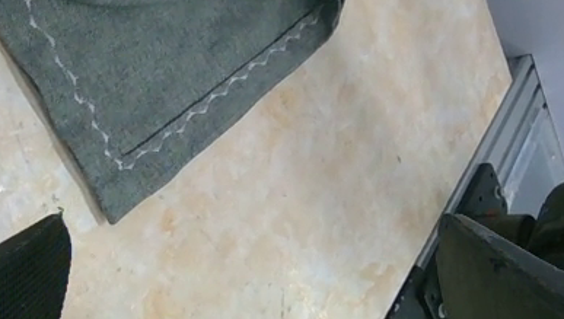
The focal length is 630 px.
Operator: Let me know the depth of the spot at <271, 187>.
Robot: About 43.2 cm from the camera.
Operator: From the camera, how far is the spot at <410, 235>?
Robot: The depth is 57.0 cm.
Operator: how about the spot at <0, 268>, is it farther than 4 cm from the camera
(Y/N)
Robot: Y
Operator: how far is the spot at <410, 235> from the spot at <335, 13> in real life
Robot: My estimate is 21.6 cm.
